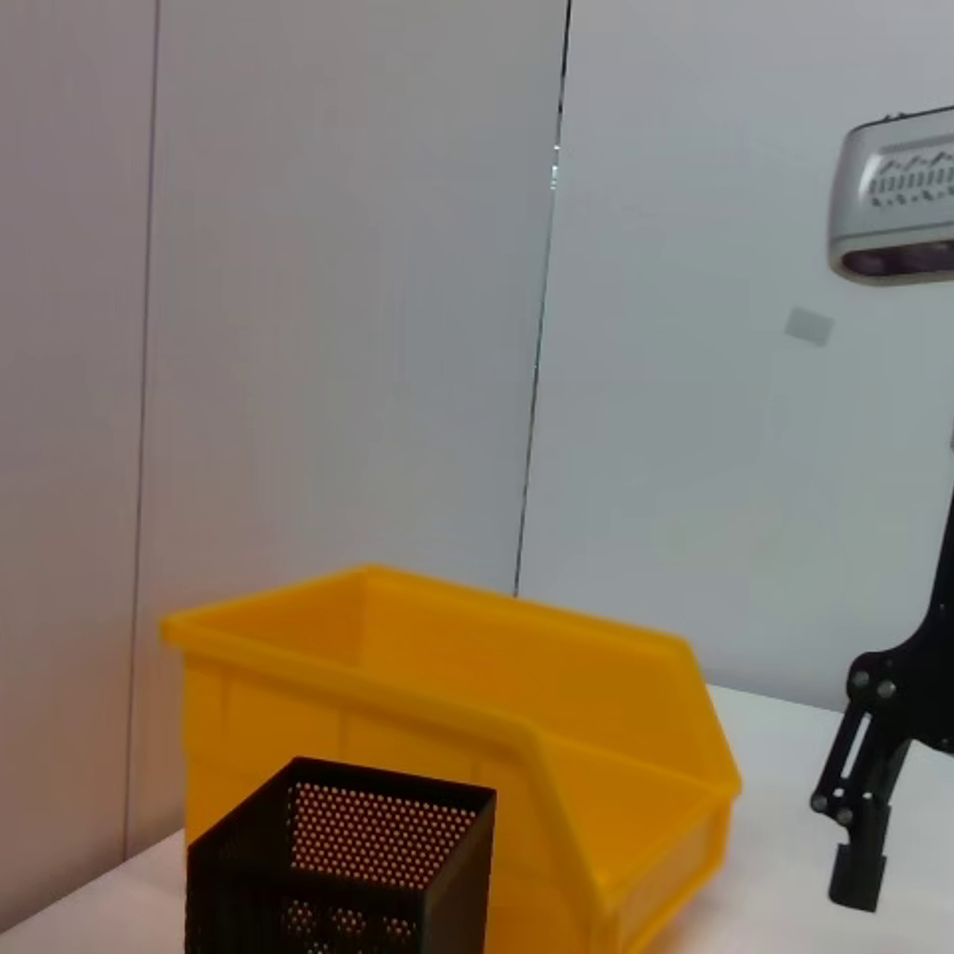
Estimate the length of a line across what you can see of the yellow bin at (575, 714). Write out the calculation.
True span ≈ 23.8 cm
Edges: (186, 701), (725, 829)
Apparent span = √((725 − 186)² + (829 − 701)²) = 554 px
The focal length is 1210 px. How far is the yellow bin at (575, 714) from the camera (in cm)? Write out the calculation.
Depth = focal length × true span ÷ apparent span = 1210 × 23.8 ÷ 554 = 52.0 cm
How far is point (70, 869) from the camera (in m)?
0.53
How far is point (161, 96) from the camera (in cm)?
51.7
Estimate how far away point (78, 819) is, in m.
0.53
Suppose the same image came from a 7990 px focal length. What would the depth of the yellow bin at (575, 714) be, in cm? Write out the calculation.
Depth = focal length × true span ÷ apparent span = 7990 × 23.8 ÷ 554 = 343.3 cm
